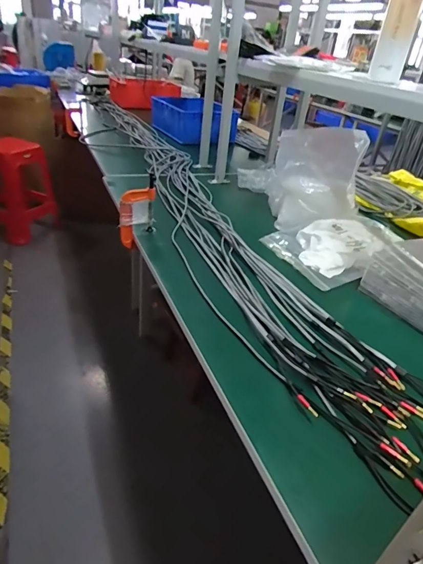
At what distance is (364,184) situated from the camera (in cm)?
157.5

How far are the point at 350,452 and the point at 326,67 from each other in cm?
103.5

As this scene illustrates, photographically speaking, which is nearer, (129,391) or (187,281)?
(187,281)

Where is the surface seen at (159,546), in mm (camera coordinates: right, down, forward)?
(-194, 979, 1409)

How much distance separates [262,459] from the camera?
1.756ft

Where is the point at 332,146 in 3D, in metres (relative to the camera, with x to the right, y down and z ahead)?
(0.378, -0.423, 1.188)

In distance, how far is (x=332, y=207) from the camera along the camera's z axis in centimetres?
112.2

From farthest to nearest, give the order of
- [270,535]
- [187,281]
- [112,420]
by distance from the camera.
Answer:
[112,420] → [270,535] → [187,281]

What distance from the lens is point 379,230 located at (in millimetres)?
1054

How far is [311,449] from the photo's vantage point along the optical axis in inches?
21.56

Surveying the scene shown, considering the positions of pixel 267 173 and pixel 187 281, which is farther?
pixel 267 173

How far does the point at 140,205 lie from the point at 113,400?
1.03m

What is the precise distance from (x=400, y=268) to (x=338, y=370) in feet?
1.09

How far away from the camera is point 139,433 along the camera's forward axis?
1618 mm

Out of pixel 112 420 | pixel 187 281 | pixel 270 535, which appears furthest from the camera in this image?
pixel 112 420

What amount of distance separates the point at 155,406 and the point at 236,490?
46.1 centimetres

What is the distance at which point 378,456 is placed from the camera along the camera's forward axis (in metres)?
0.54

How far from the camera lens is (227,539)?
1.39 metres

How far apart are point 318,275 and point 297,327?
0.23 meters

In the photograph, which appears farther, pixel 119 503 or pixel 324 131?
pixel 119 503

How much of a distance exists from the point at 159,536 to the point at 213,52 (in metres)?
1.89

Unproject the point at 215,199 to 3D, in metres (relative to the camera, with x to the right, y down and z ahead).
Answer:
(0.016, -0.335, 1.550)

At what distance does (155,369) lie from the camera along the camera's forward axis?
1.71 metres
